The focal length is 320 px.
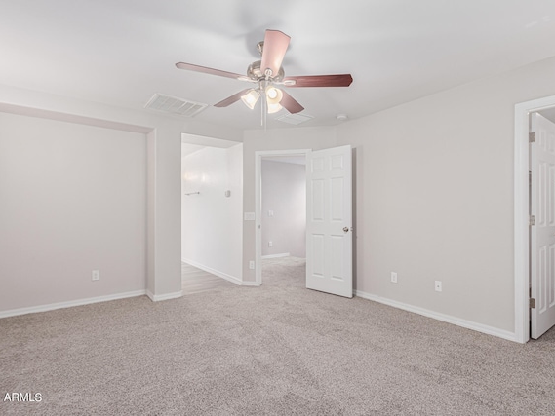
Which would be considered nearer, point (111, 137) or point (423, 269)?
point (423, 269)

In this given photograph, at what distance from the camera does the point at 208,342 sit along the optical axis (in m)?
2.71

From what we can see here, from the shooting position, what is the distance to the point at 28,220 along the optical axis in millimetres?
3576

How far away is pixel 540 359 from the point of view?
2.32 meters

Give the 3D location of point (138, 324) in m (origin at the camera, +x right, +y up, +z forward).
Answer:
(-1.37, -1.15, 3.15)

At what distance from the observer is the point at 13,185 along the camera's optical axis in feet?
11.5

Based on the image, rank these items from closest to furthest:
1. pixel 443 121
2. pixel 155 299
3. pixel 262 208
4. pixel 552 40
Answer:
pixel 552 40 → pixel 443 121 → pixel 155 299 → pixel 262 208

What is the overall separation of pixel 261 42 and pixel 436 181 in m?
2.23

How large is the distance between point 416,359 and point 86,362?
2.45 meters

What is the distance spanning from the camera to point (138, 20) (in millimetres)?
2064

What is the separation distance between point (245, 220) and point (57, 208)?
2292mm

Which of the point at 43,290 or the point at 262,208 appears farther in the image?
the point at 262,208

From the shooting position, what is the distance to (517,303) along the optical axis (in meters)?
2.64

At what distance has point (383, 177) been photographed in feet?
12.5

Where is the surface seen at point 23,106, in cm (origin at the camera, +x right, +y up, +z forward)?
(-254, 102, 325)

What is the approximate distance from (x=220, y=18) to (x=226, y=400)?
7.71ft

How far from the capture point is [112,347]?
264cm

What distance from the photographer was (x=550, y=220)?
2887 millimetres

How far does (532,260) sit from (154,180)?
406 cm

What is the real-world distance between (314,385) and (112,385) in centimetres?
130

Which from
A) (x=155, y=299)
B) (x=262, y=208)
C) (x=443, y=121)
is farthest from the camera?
(x=262, y=208)

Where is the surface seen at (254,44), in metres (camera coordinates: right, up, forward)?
(-0.17, 1.19, 2.31)

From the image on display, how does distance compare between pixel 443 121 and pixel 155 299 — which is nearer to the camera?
pixel 443 121
